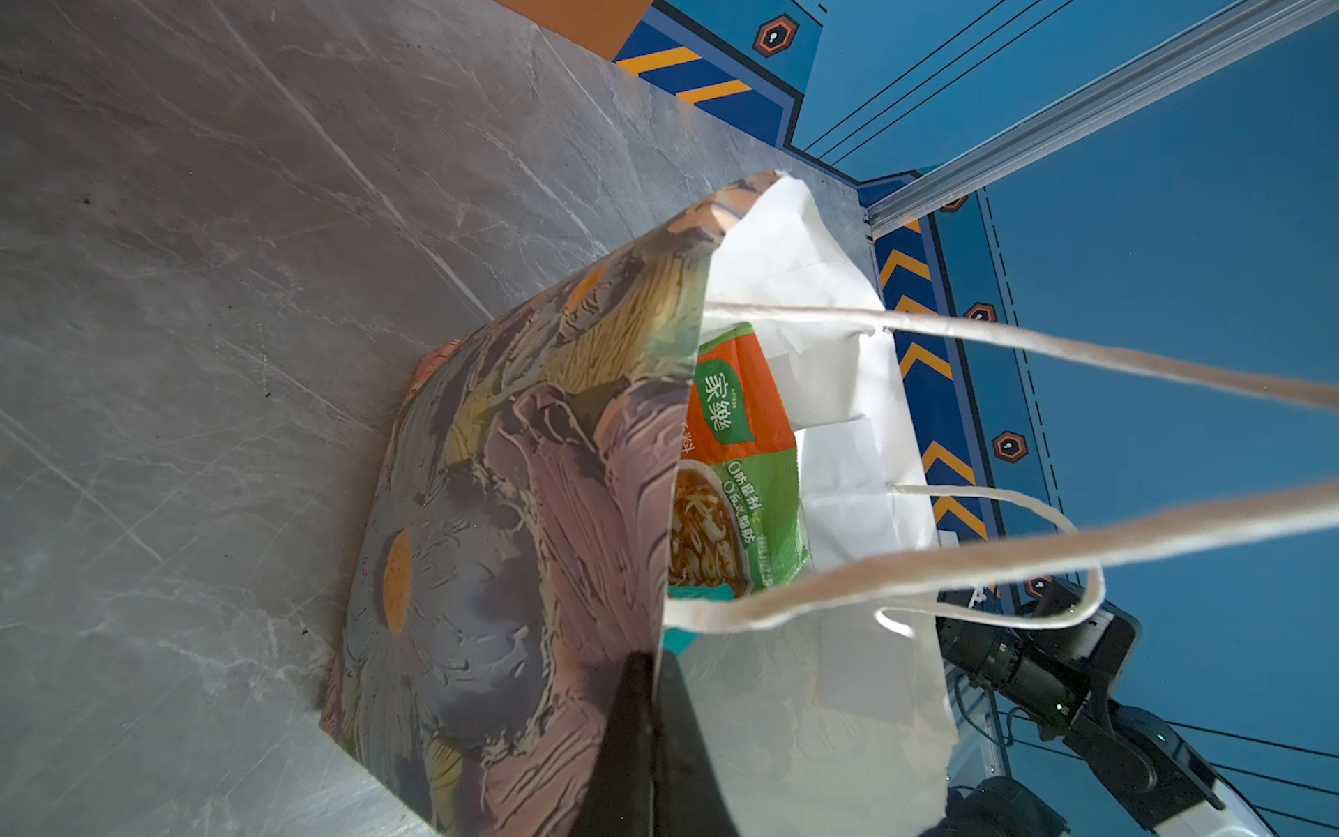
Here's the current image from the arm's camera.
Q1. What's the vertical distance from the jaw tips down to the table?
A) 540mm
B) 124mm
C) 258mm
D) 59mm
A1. C

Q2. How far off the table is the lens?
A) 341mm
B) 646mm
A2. A

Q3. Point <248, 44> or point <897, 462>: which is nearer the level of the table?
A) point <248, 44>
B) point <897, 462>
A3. A

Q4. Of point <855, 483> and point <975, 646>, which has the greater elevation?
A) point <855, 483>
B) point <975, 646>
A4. A

